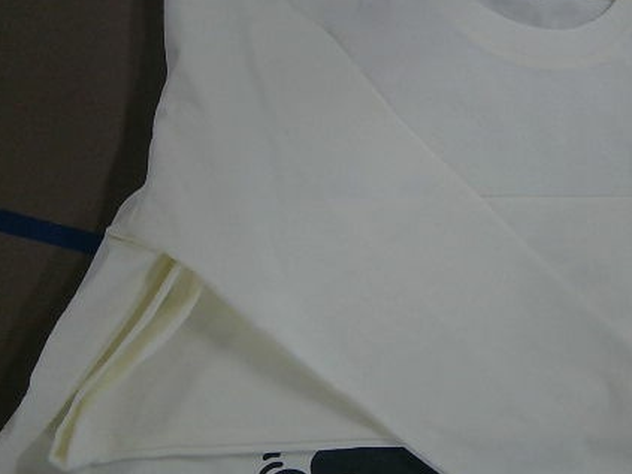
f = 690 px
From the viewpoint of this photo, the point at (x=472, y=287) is 393 millimeters away.
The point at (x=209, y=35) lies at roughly 361 millimeters from the camera.
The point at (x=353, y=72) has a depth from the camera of 386 millimeters.
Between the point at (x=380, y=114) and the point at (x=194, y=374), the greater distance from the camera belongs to the point at (x=380, y=114).
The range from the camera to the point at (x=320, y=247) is 366 millimeters.
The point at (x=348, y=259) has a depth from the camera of 370 millimeters.
